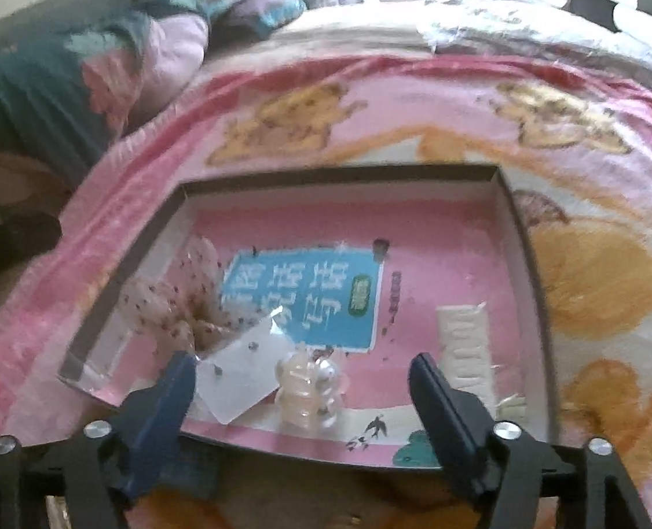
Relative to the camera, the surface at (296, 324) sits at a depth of twenty-three centimetres.
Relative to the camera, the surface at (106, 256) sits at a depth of thirty-four centimetres.
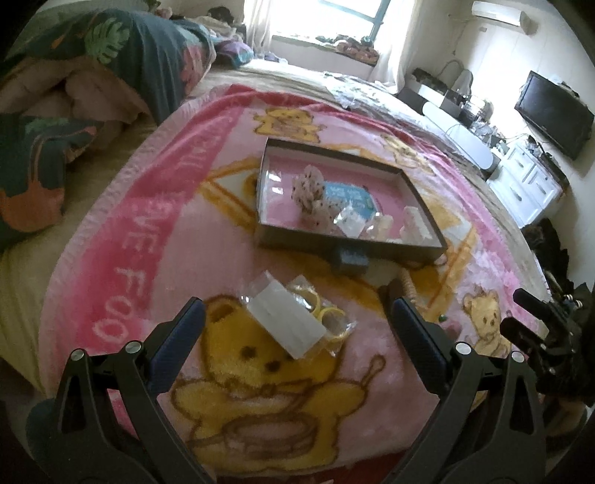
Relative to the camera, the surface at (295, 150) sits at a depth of forty-two centimetres.
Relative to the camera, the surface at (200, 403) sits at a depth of fifteen centimetres.
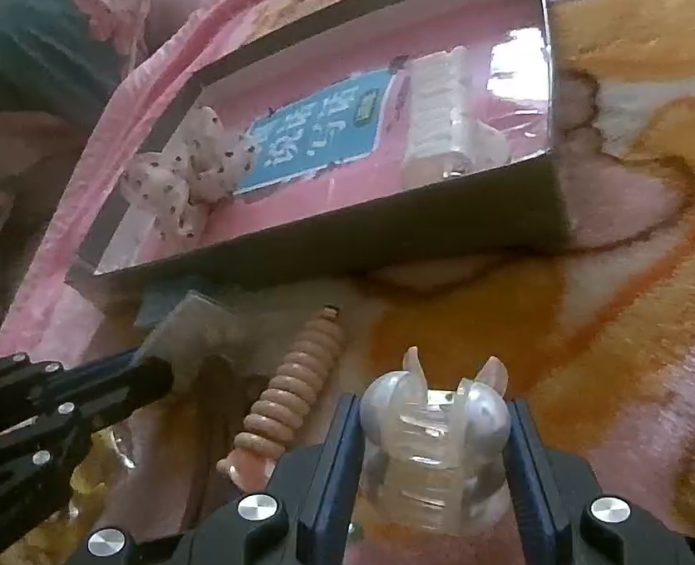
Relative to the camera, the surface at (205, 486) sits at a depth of eighteen centimetres.
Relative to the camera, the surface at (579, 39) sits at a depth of twenty-four centimetres.
